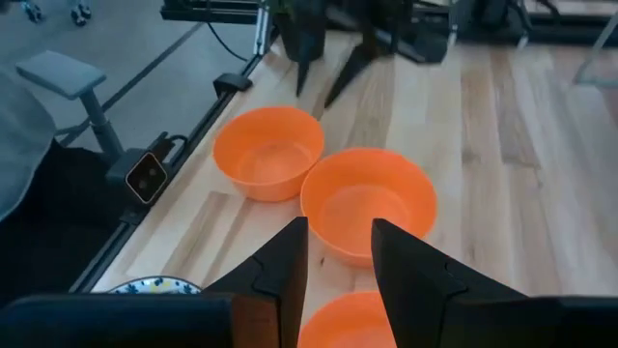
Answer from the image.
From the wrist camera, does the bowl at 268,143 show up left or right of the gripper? left
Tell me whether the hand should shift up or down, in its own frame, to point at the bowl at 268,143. down
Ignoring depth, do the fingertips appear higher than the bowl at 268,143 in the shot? no
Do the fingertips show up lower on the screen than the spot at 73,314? no
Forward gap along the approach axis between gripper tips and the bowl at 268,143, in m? approximately 0.284 m
